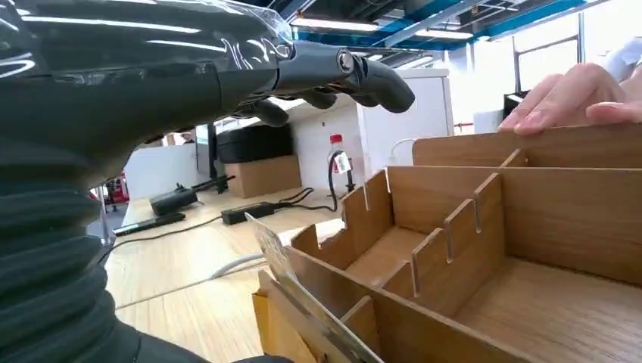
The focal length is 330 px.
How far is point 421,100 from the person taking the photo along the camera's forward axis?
0.558 metres

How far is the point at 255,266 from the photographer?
41.4 centimetres
